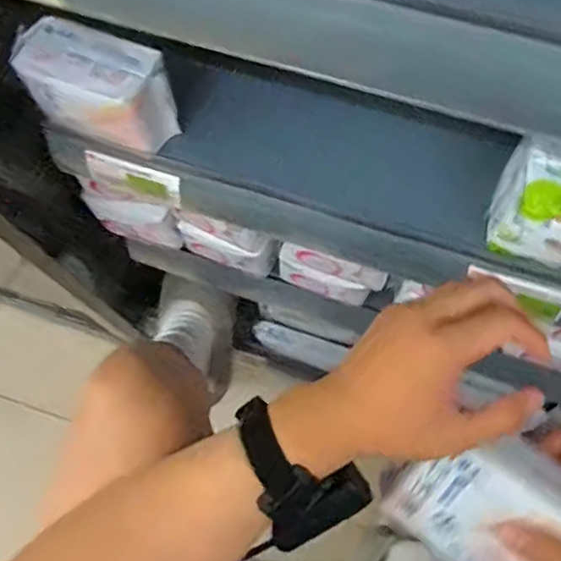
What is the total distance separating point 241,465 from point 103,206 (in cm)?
40.1

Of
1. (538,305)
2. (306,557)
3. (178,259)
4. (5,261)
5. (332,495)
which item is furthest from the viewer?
(5,261)

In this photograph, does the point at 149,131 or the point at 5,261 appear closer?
the point at 149,131

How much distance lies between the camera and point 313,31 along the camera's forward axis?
1.383ft

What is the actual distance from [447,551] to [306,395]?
0.458ft

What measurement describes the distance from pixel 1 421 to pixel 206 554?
906mm

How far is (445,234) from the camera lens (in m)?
0.493

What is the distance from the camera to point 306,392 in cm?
40.4

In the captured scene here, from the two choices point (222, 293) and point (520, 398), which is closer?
point (520, 398)

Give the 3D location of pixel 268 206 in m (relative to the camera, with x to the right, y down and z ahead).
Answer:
(-0.010, -0.065, 0.528)

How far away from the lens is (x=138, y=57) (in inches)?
17.28

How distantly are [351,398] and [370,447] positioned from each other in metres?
0.032

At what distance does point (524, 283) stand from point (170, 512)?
0.998 feet

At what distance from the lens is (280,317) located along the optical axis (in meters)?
0.872

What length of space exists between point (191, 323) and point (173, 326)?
0.026m

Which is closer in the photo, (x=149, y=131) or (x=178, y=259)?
(x=149, y=131)

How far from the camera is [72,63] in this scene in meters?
0.455

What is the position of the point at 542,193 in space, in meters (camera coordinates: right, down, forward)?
(0.176, -0.059, 0.395)

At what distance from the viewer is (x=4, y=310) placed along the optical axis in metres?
1.207

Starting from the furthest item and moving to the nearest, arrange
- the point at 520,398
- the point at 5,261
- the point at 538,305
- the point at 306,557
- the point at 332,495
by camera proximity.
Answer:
1. the point at 5,261
2. the point at 306,557
3. the point at 538,305
4. the point at 332,495
5. the point at 520,398

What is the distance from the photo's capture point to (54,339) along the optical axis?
4.036ft

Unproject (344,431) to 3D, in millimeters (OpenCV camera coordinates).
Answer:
(40, 90, 381)

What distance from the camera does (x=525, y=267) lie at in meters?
0.471
